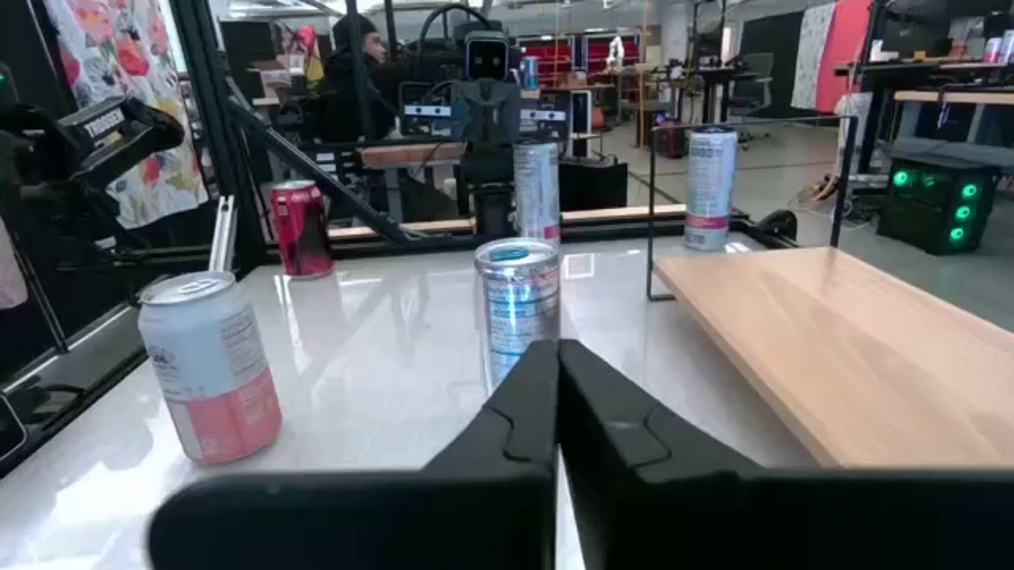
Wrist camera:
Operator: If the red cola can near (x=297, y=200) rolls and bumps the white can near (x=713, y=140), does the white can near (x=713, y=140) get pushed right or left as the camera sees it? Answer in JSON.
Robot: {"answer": "right"}
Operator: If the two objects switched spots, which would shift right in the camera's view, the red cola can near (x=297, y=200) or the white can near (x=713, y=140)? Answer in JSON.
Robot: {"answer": "the red cola can"}
